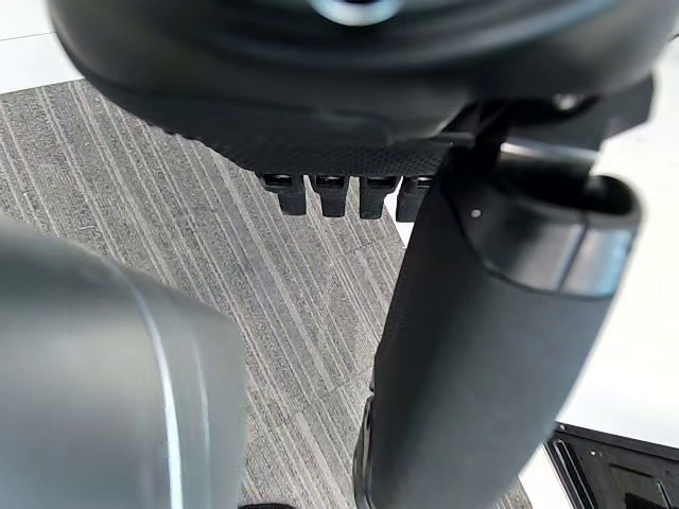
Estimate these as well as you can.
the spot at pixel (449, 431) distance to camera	5.5 cm
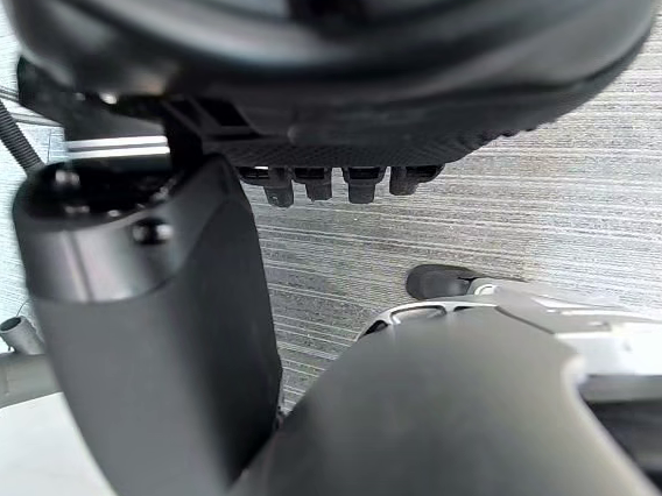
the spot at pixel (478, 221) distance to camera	57.5 cm
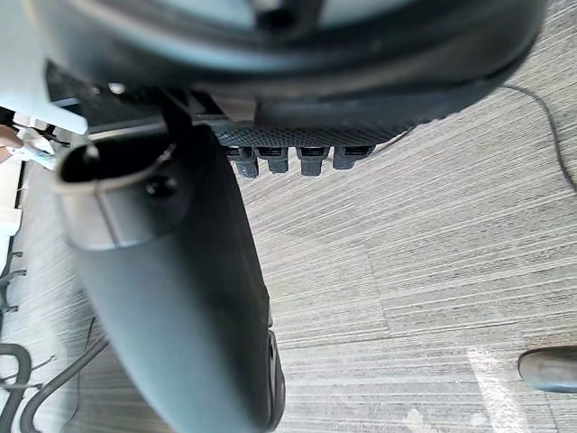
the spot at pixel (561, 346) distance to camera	45.9 cm
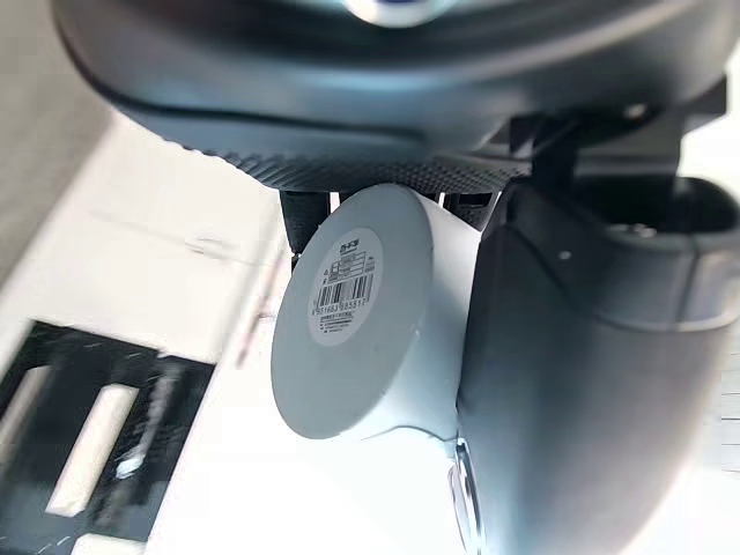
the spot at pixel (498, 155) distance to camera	6.5 cm
